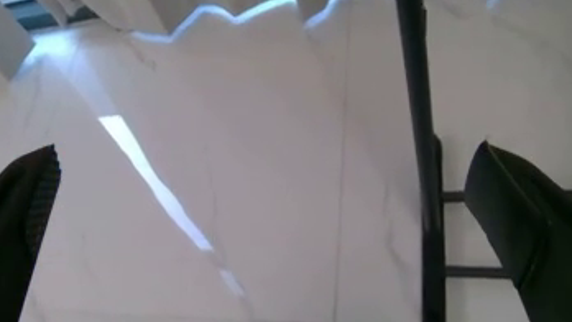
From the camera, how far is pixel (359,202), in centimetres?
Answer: 105.9 cm
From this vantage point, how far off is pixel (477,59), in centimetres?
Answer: 117.6 cm
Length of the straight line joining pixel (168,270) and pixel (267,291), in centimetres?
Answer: 21.8 cm
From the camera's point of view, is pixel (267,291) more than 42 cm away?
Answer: yes
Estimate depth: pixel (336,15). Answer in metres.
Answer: 1.348 m
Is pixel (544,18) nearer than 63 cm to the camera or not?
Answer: no
